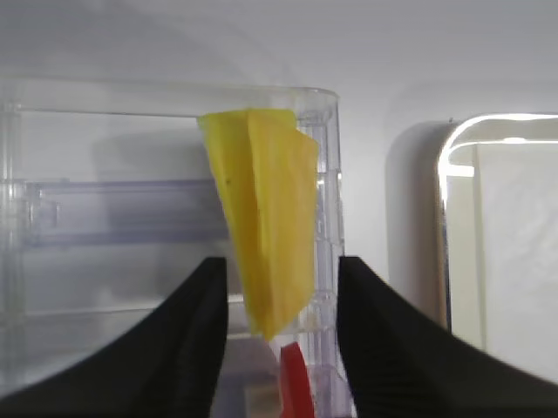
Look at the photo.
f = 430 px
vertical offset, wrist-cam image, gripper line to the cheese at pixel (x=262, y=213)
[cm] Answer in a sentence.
Jog 0.3cm up.
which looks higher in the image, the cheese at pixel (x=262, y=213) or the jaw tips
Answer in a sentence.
In the image, the cheese at pixel (x=262, y=213) appears higher than the jaw tips.
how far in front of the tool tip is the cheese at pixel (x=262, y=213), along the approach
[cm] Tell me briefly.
Something like 4.3cm.
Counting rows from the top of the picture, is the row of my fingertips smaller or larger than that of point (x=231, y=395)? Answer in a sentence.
The row number is smaller for the fingertips.
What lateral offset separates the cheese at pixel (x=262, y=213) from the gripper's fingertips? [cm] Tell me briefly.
Roughly 0.7cm to the left for the cheese at pixel (x=262, y=213).
